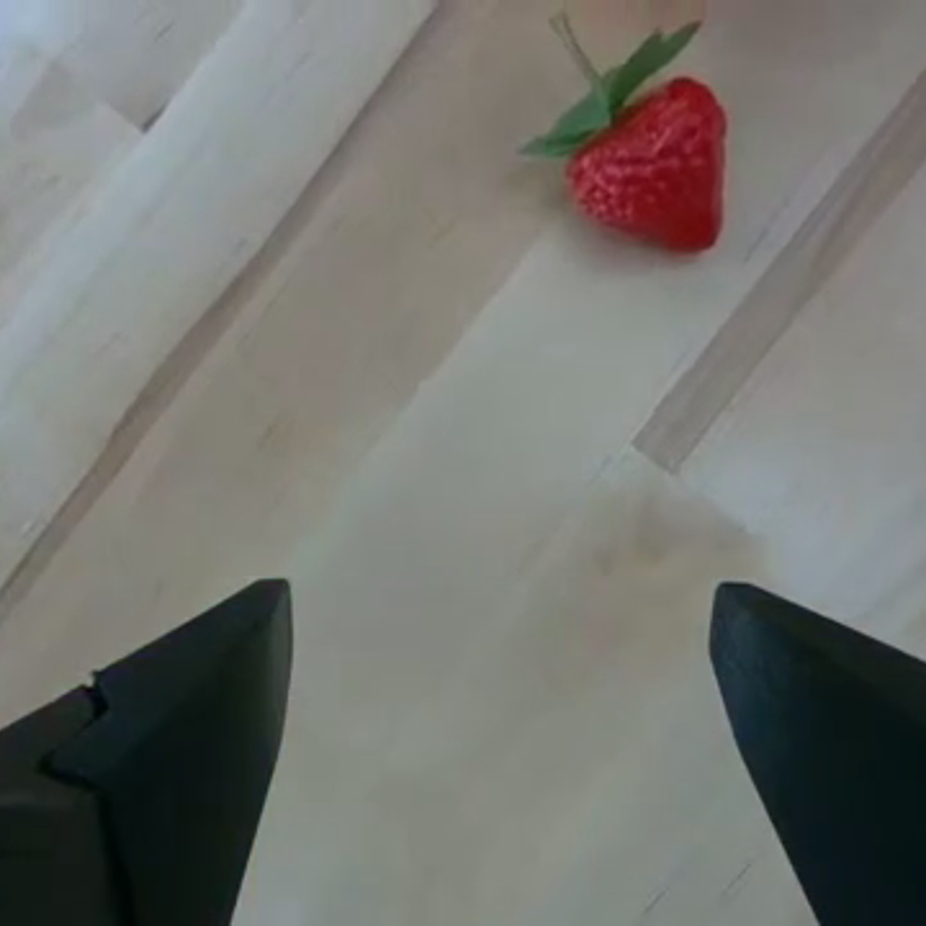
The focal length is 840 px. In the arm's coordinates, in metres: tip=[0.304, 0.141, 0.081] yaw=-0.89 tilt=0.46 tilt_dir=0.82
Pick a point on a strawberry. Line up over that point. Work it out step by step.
Strawberry: at (641, 145)
Where the gripper would land: (499, 592)
Error right in the image ≈ 0.027 m
Error up in the image ≈ 0.086 m
Image right, in the arm's axes = (cos(yaw), sin(yaw)) = (cos(-0.89), sin(-0.89)) = (0.629, -0.777)
Image up, in the arm's axes = (-sin(yaw), cos(yaw)) = (0.777, 0.629)
Move = error right × image right + error up × image up = 0.027 × (0.629, -0.777) + 0.086 × (0.777, 0.629) = (0.084, 0.033) m
Goal = tip + move = (0.304, 0.141) + (0.084, 0.033) = (0.388, 0.174) m
Length of the move = √(0.084² + 0.033²) = 0.090 m
Lined up already (within 0.02 m)? 0.090 ≥ 0.02, so no
